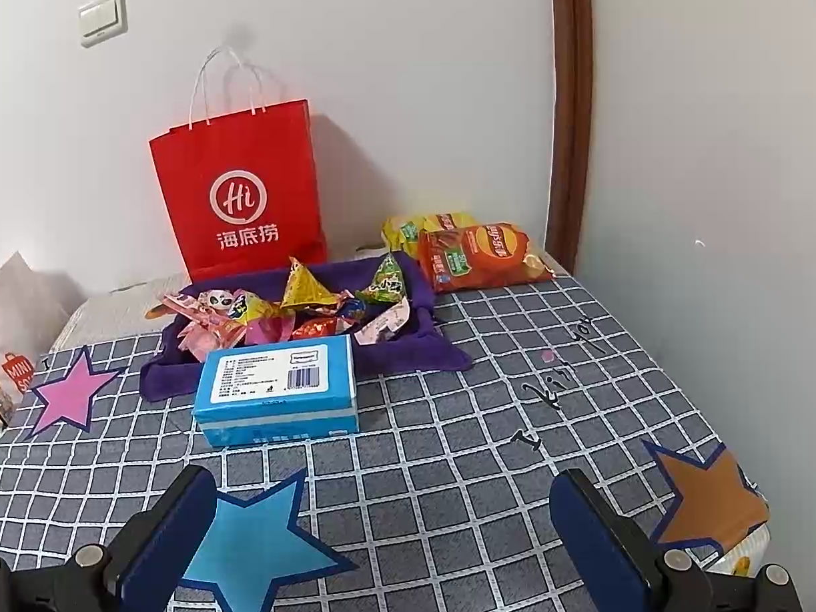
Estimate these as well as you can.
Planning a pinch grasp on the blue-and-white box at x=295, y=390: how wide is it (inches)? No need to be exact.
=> 4 in
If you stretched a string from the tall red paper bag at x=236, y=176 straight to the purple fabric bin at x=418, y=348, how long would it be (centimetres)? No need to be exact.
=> 35 cm
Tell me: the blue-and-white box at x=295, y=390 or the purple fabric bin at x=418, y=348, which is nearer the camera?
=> the blue-and-white box
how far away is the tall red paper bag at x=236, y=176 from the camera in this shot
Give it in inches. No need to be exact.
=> 20 in
